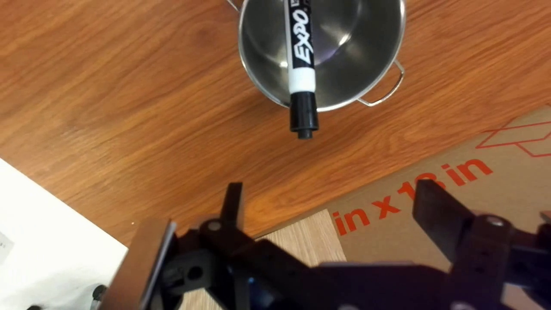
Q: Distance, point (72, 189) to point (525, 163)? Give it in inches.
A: 16 inches.
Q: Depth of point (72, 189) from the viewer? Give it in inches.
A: 12 inches.
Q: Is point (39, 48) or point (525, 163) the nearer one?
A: Point (39, 48).
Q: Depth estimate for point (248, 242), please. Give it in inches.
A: 4 inches.
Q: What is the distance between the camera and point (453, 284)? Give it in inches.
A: 3 inches.
